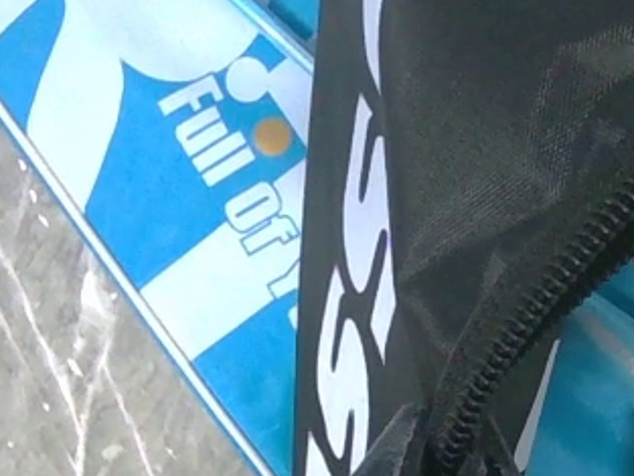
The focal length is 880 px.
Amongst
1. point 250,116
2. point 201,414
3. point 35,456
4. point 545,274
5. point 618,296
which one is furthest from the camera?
point 35,456

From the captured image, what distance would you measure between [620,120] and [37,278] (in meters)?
0.26

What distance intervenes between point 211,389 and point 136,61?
4.08 inches

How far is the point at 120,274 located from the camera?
295 mm

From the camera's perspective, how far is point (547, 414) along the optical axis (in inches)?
9.84

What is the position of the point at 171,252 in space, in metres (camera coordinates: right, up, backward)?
(-0.044, -0.005, -0.288)

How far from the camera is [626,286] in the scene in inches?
9.55

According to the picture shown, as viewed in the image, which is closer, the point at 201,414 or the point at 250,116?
the point at 250,116

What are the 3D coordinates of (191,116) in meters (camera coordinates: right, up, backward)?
(-0.036, 0.036, -0.279)

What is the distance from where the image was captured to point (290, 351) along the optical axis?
280 mm

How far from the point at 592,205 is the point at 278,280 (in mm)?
179

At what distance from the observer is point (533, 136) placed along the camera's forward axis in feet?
0.41

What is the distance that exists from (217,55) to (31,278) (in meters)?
0.11

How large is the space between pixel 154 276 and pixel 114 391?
5.6 centimetres

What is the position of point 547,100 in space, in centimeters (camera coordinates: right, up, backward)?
(3.3, 2.0, -12.2)

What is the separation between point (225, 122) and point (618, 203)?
0.19m

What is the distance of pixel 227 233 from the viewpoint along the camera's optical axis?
0.28 meters

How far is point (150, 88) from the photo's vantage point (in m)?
0.28

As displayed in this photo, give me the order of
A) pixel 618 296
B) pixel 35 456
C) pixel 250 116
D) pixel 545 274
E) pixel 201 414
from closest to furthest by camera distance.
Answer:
pixel 545 274 → pixel 618 296 → pixel 250 116 → pixel 201 414 → pixel 35 456

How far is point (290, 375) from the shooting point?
281mm

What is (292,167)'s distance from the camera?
27.1 cm

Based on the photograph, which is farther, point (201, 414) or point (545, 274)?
point (201, 414)

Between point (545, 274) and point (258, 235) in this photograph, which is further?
point (258, 235)
